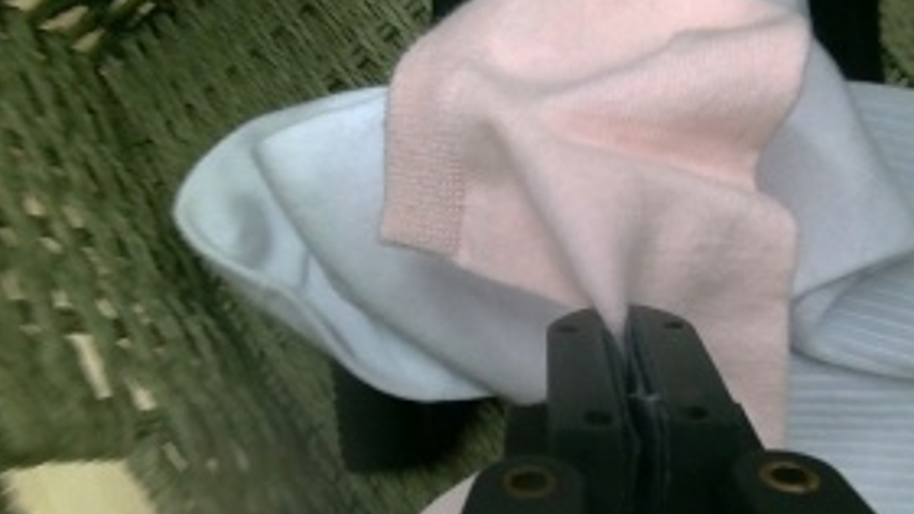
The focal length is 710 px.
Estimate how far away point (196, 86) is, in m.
0.22
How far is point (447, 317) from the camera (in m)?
0.16
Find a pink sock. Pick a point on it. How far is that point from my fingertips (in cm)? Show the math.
Where the fingertips would meet: at (607, 365), depth ~ 11.2 cm
Pink sock: at (596, 144), depth ~ 11.9 cm
Ahead = object depth - fingertip depth = 11.9 - 11.2 = 0.7 cm
Right of the fingertips ~ -0.1 cm
Down from the fingertips ~ -3.7 cm
Straight-line distance = sqrt(ahead**2 + right**2 + down**2) = sqrt(0.7**2 + (-0.1)**2 + (-3.7)**2) = 3.8 cm
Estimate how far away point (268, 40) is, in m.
0.22
